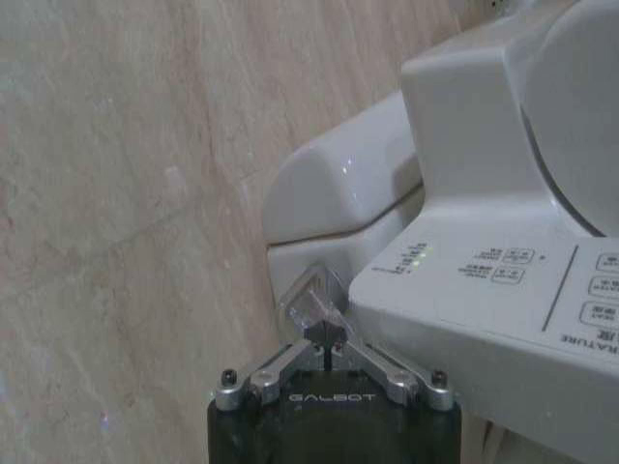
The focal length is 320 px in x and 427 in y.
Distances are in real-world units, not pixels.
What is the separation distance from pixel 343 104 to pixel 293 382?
0.410 m

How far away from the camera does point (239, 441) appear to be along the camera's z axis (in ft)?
0.364

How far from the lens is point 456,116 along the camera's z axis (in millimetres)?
206

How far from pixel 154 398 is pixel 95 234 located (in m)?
0.128

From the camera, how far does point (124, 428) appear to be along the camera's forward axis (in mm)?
281

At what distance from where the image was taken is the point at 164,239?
32.1 cm

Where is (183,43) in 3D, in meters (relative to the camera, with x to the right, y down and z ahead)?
(-0.145, -0.168, 0.358)

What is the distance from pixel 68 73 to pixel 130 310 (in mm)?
178

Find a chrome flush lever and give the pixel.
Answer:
(311,295)

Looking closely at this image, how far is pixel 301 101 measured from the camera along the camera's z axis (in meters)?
0.445

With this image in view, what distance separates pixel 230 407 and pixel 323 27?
1.569 feet

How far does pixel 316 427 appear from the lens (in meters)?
0.117

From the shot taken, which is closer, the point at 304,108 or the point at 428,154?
the point at 428,154

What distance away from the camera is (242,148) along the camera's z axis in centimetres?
38.3

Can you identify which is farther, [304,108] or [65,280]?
[304,108]

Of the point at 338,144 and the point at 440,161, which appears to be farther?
the point at 338,144

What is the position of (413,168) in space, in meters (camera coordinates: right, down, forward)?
(0.093, -0.047, 0.281)

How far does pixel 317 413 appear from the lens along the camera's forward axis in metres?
0.124
